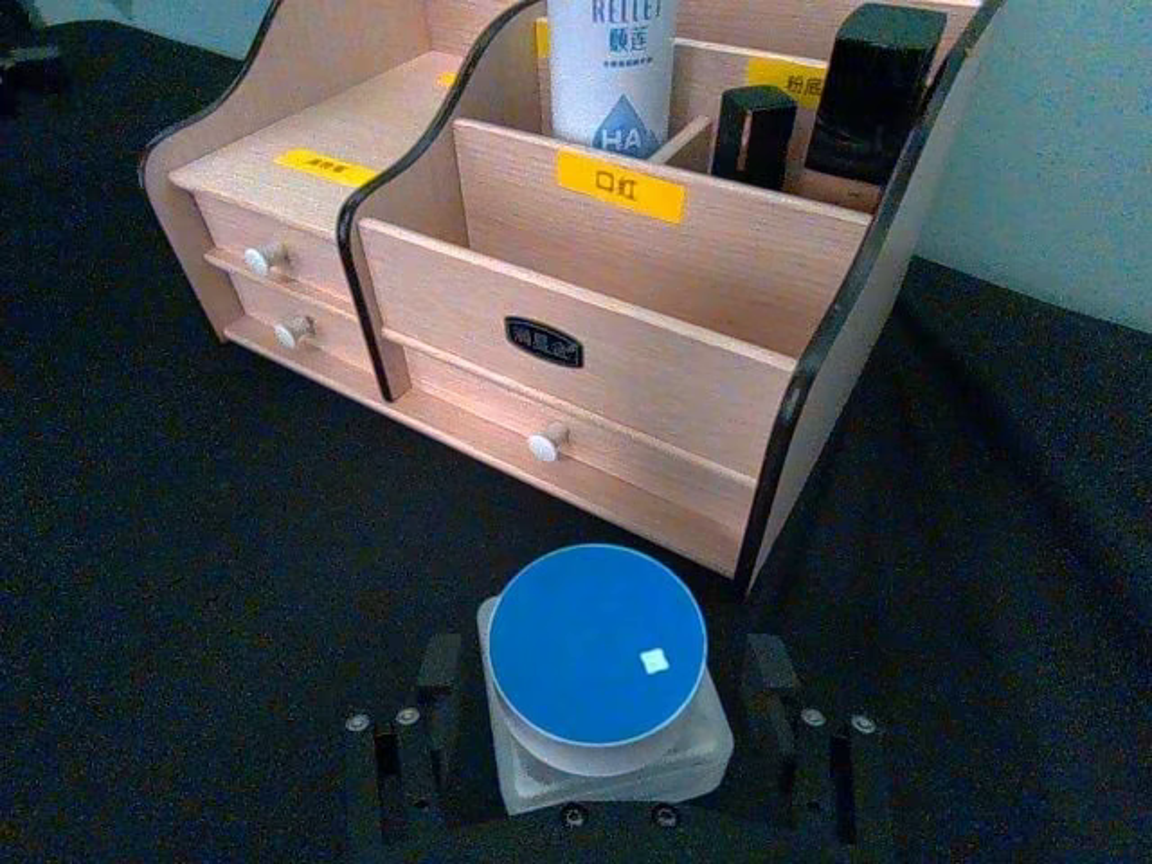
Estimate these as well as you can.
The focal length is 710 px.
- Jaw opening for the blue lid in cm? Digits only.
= 5.0
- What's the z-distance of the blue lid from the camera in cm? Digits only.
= 16.2
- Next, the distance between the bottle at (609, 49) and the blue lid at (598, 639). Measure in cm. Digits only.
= 18.7
